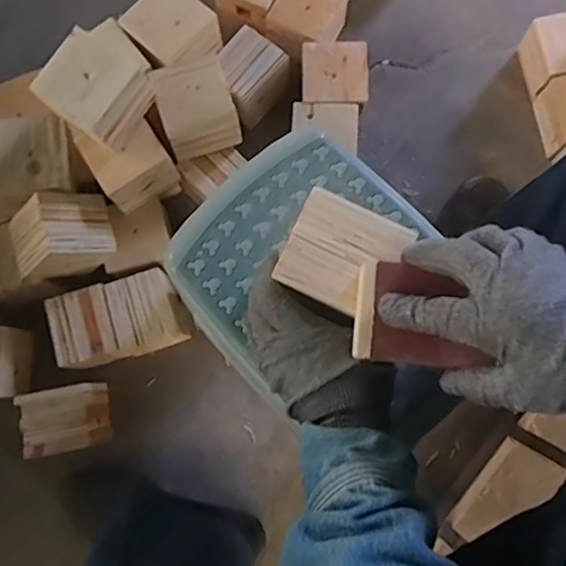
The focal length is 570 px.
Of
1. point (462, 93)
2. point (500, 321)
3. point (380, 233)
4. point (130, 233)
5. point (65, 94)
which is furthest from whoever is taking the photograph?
point (462, 93)

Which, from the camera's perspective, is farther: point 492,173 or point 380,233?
point 492,173

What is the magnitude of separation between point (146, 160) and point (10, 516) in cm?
76.7

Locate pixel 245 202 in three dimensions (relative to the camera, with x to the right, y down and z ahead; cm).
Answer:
(-3.7, -7.9, 56.6)

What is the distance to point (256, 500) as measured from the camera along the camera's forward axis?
2.636ft

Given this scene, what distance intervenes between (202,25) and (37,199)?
31.9 cm

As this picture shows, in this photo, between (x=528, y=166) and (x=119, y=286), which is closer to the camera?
(x=119, y=286)

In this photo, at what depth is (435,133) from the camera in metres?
0.899

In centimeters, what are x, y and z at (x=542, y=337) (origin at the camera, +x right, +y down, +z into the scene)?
(15.4, 3.2, 34.1)

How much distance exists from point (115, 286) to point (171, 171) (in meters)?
0.174

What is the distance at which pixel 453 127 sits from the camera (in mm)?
899

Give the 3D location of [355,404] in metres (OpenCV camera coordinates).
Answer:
(0.055, 0.091, 0.432)

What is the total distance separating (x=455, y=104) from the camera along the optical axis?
905mm

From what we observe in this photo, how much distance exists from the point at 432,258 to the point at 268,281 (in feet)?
0.439

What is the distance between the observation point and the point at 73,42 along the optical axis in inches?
26.60

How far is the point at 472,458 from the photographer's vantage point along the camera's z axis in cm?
77.3

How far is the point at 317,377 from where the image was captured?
44.3 centimetres

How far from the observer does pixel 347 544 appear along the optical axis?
35.2 cm

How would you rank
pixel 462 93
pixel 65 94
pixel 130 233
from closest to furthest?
pixel 65 94, pixel 130 233, pixel 462 93

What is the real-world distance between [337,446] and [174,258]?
262mm

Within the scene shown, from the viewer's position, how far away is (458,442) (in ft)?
2.604

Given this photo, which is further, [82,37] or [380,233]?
[82,37]

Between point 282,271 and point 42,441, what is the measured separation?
1.637ft
